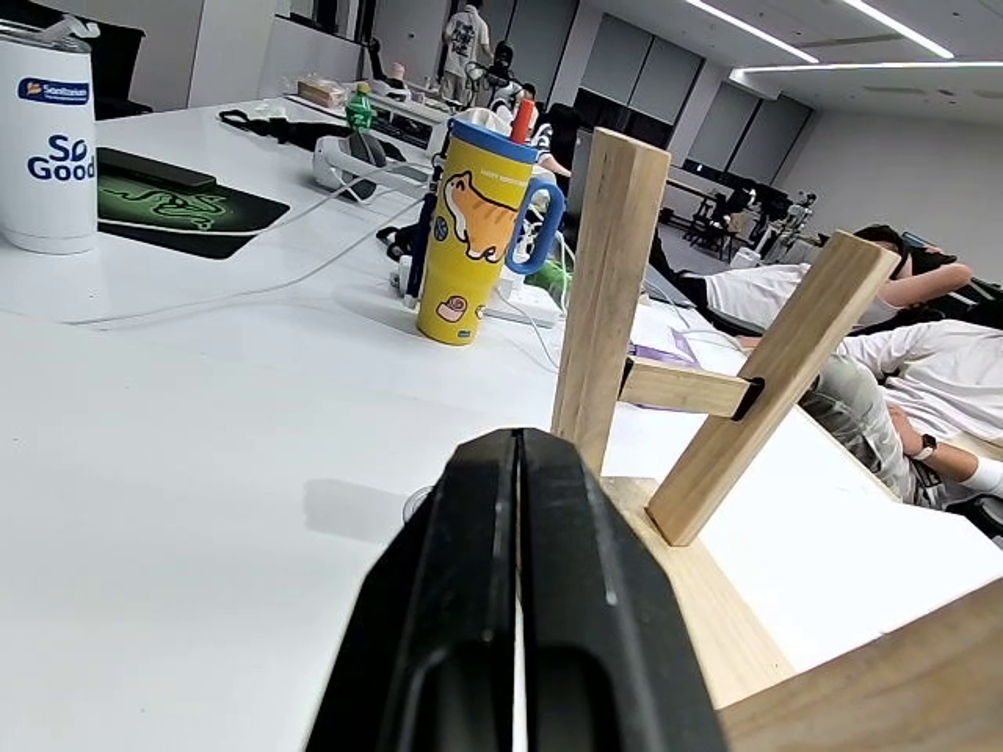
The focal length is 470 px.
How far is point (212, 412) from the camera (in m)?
0.323
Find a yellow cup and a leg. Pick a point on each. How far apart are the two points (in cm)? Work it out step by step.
Yellow cup: pixel (486, 187), depth ≈ 43.5 cm
Leg: pixel (843, 403), depth ≈ 89.9 cm
Gap in the image plane ≈ 67.6 cm
Depth gap = 89.9 - 43.5 = 46.4 cm
Distance = √(gap in the image plane² + depth gap²) = √(67.6² + 46.4²) = 82.0 cm
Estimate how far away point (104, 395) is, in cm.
30.4
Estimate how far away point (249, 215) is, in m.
0.646
